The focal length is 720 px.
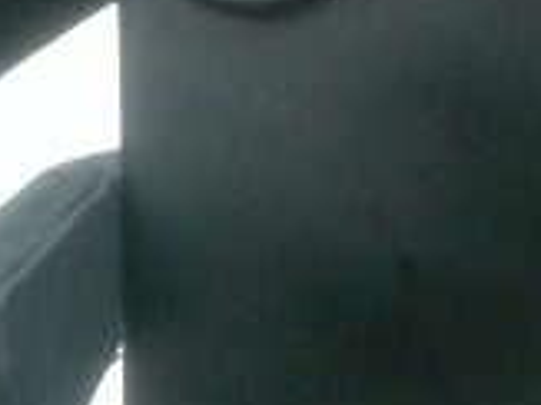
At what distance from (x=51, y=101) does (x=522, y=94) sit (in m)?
0.480

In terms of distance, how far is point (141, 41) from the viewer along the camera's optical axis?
0.081 metres

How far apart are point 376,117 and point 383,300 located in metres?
0.020

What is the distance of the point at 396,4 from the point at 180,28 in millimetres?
24

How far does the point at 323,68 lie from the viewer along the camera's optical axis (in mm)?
75

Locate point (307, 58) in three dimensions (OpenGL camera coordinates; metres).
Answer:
(0.004, 0.015, -0.075)

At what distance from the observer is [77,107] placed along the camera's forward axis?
0.502 metres

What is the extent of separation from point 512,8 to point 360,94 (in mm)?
18

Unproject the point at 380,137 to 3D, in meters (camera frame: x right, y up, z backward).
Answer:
(0.012, 0.007, -0.075)

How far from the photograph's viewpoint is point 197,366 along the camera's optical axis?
8.7 cm

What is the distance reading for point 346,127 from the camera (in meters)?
0.076

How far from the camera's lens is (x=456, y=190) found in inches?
2.95

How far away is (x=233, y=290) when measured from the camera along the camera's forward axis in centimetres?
8.4

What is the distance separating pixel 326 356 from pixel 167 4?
0.043 m

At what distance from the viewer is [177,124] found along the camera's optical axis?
0.269 feet

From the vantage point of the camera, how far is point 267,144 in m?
0.079

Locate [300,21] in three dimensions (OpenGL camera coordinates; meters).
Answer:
(0.003, 0.019, -0.075)
